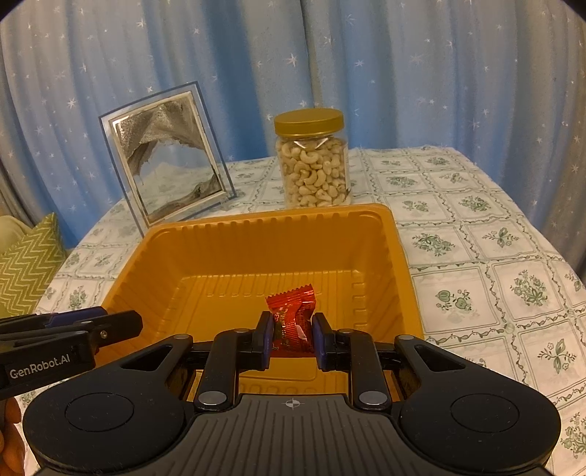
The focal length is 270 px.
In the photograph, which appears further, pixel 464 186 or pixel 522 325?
pixel 464 186

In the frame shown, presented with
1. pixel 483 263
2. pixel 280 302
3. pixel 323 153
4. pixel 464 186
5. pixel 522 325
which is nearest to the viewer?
pixel 280 302

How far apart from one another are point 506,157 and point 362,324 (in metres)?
0.752

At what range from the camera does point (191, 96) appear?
1.215 feet

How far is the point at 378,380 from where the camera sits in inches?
2.49

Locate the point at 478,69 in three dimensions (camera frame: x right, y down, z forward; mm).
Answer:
(475, -470, 457)

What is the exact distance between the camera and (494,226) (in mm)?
296

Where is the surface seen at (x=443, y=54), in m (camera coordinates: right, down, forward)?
(0.331, -0.436, 0.412)

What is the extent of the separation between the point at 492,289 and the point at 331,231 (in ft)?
0.608

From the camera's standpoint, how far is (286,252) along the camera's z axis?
0.931 feet

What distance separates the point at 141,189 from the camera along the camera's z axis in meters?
0.368

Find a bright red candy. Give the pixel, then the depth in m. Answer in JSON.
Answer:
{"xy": [293, 315], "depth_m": 0.137}

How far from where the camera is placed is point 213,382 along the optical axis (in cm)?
6.2

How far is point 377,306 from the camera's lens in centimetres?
22.1

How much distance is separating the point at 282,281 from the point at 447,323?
0.172 m

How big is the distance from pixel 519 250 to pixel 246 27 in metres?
0.624

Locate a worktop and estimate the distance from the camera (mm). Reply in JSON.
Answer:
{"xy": [476, 256], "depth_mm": 266}

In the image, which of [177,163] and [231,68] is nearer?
[177,163]

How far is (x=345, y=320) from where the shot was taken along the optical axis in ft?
0.791
